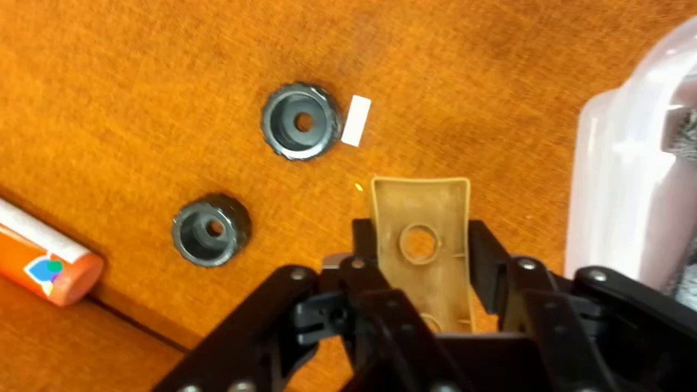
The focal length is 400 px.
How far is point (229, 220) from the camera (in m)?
0.34
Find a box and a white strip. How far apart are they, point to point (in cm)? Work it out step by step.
Box: pixel (610, 185), depth ≈ 19.0 cm
White strip: pixel (356, 121), depth ≈ 32.7 cm
Gap in the image plane ≈ 13.1 cm
Depth gap = 32.7 - 19.0 = 13.7 cm
Distance = √(gap in the image plane² + depth gap²) = √(13.1² + 13.7²) = 19.0 cm
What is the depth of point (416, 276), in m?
0.16
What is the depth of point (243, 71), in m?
0.33
